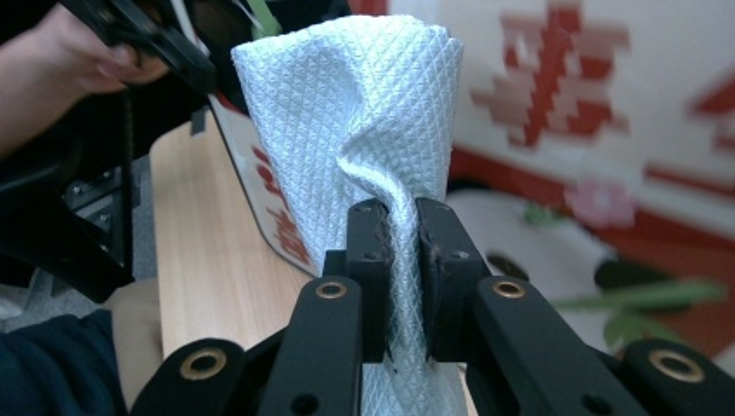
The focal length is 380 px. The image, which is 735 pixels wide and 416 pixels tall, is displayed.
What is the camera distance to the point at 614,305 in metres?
0.143

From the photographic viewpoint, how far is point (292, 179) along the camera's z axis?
0.380ft

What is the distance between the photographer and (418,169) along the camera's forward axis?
0.321 feet

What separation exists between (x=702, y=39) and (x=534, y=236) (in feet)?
0.263

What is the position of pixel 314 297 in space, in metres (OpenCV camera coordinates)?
(-0.009, 0.016, 0.068)

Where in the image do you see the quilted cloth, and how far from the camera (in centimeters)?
(364, 104), 9.1 centimeters

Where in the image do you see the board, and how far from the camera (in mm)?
[605, 111], 106 mm

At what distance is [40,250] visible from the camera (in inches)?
17.15

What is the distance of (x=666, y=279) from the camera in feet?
0.408

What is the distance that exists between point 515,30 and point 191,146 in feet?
1.494

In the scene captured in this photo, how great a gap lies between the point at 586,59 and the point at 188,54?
8.40 inches

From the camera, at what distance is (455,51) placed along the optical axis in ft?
0.299

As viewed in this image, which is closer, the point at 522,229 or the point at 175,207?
the point at 522,229

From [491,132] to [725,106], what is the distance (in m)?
0.060

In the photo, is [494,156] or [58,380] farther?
[58,380]

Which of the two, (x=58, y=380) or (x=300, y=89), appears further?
(x=58, y=380)

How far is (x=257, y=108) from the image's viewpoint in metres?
0.106

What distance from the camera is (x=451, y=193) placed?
0.162m

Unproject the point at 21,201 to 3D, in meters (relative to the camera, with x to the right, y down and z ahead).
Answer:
(-0.330, -0.006, 0.359)
